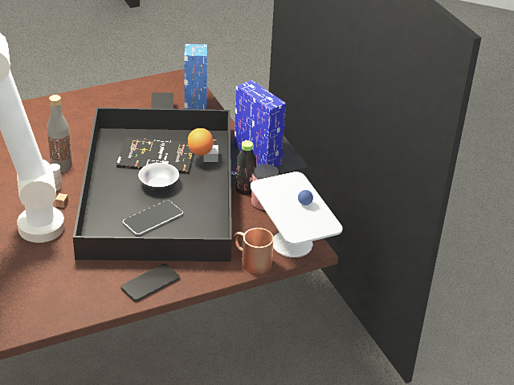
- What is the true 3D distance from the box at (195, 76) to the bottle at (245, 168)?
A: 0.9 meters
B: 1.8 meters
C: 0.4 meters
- C
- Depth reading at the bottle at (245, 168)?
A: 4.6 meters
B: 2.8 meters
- B
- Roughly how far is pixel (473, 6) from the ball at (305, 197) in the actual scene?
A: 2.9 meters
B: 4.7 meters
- A
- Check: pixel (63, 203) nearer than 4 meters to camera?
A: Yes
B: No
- A
